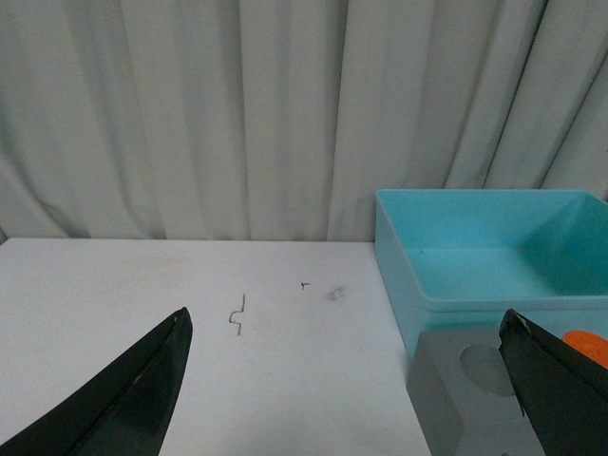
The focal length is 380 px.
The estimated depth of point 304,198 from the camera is fifty-six centimetres.
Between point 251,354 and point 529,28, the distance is forty-nine centimetres.
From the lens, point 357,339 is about forty-four centimetres away.
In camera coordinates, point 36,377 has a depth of thirty-nine centimetres.
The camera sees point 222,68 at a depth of forty-six centimetres.
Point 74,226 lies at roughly sixty-one centimetres from the camera.
